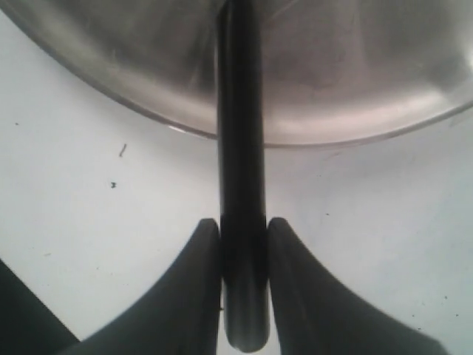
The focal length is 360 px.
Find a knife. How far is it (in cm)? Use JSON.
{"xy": [241, 133], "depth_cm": 11.2}
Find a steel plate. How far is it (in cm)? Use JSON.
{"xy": [332, 81], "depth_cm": 15.4}
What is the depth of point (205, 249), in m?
0.095
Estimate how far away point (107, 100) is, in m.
0.157
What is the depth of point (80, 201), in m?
0.176
